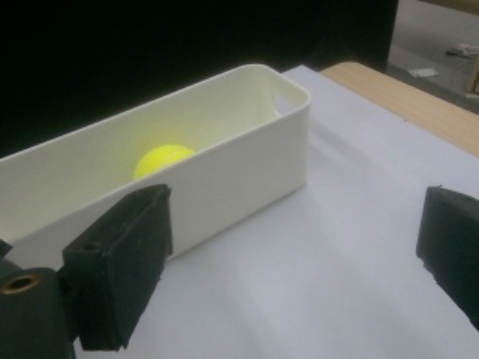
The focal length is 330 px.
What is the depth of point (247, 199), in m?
0.28
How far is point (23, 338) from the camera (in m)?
0.05
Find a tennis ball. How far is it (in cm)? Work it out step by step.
Pixel: (166, 154)
Edge pixels: (135, 168), (186, 146)
Span in pixels = √((186 − 135)² + (168 − 146)²) = 56 px
True span ≈ 4.7 cm
Depth = focal length × true span / span in pixels = 330 × 4.7 / 56 = 27.7 cm
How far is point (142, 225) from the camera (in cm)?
7.8
